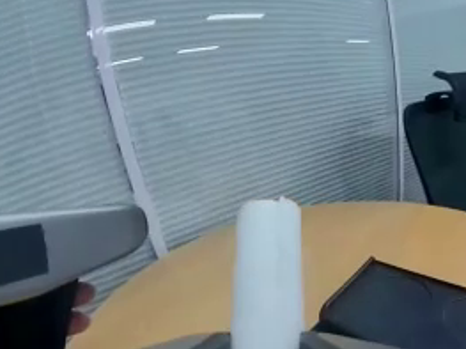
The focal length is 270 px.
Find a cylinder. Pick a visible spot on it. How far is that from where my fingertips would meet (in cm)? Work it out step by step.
Where the fingertips would meet: pixel (245, 331), depth ≈ 10.7 cm
Cylinder: pixel (268, 286), depth ≈ 11.5 cm
Forward = object depth - fingertip depth = 11.5 - 10.7 = 0.8 cm
Right of the fingertips ≈ 1.0 cm
Down from the fingertips ≈ -1.7 cm
Distance = √(forward² + right² + down²) = √(0.8² + 1.0² + (-1.7)²) = 2.1 cm
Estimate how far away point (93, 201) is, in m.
0.618
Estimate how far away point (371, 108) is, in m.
1.016
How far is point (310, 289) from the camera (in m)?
0.474
